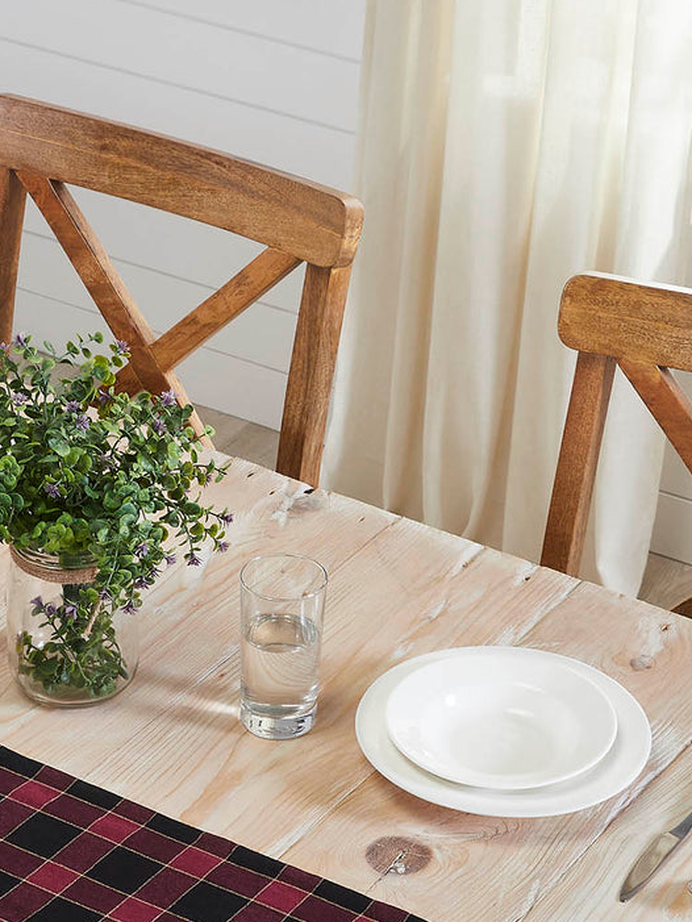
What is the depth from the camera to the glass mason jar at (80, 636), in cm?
165.1
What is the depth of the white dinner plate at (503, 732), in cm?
158.4
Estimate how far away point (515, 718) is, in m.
1.651
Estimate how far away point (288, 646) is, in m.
1.632
